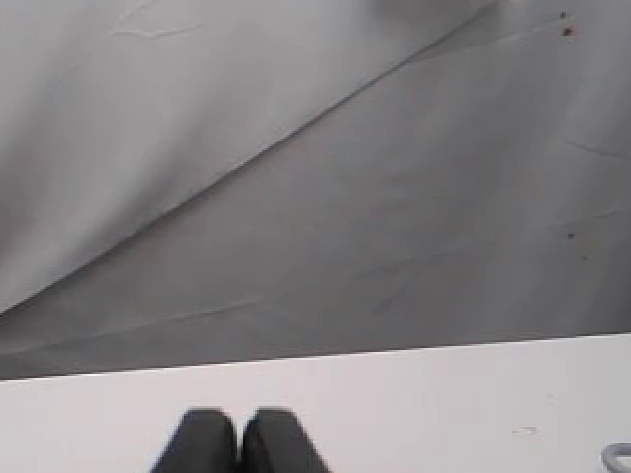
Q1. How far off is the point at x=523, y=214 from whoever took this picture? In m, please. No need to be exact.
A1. 1.2 metres

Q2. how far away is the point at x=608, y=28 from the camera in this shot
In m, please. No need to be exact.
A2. 1.2 metres

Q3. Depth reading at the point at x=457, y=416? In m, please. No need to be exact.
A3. 0.6 metres

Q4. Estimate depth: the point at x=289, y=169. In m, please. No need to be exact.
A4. 1.2 metres

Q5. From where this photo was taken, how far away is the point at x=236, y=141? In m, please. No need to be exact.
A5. 1.2 metres

